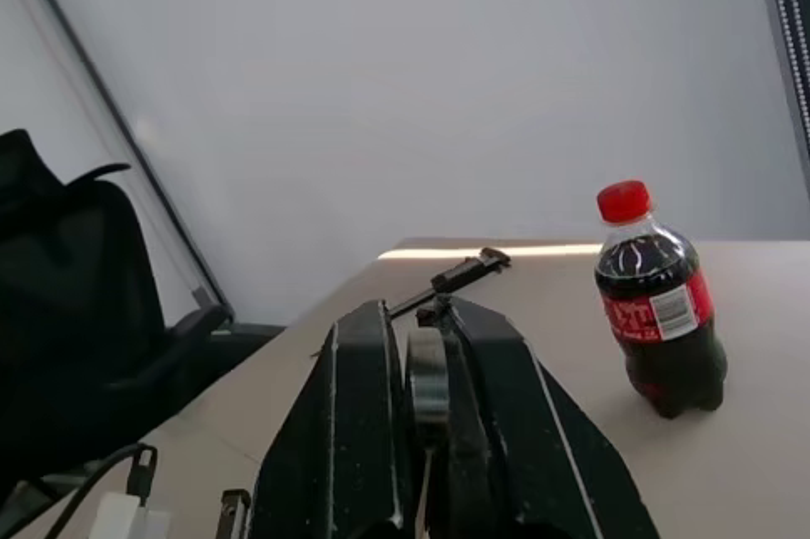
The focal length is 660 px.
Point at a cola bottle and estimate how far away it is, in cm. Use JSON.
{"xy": [650, 278], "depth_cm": 37.1}
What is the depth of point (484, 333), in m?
0.081
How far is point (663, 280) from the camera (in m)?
0.369
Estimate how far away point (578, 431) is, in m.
0.067
